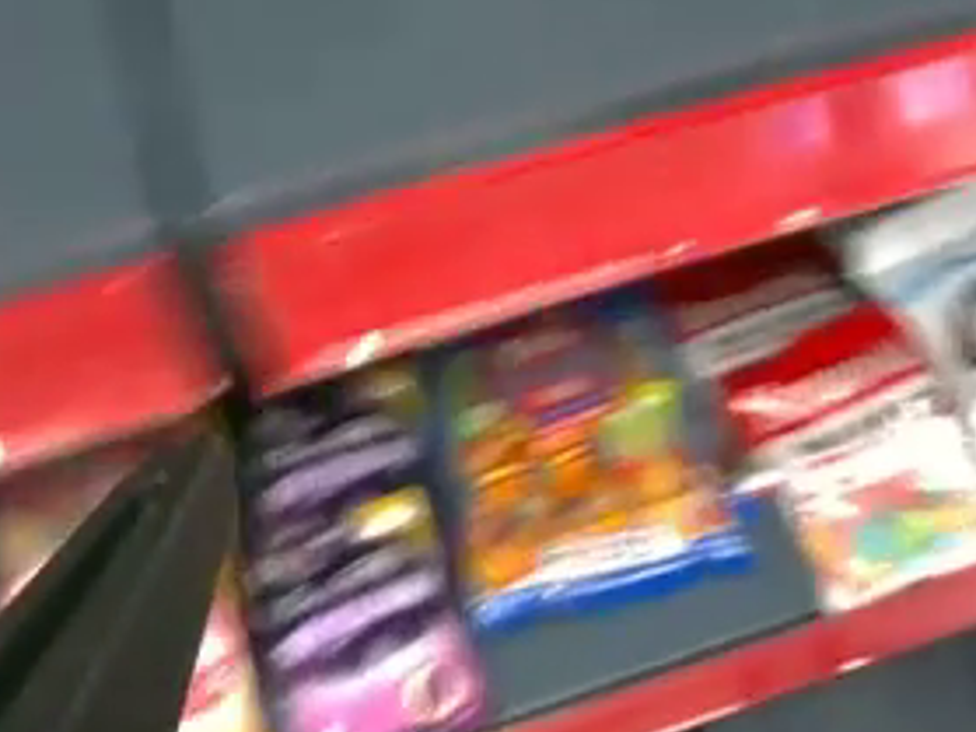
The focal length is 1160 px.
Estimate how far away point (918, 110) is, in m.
0.316
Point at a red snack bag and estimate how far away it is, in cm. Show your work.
Location: (858, 446)
Opposite edges: (801, 337), (920, 575)
Apparent size = sqrt((920 - 801)^2 + (575 - 337)^2) = 266 px
Physical size ≈ 16.1 cm
Distance from the camera = focal length * physical size / apparent size = 1160 * 16.1 / 266 = 70.2 cm
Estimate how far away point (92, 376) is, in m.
0.298
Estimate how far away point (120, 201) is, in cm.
29.3
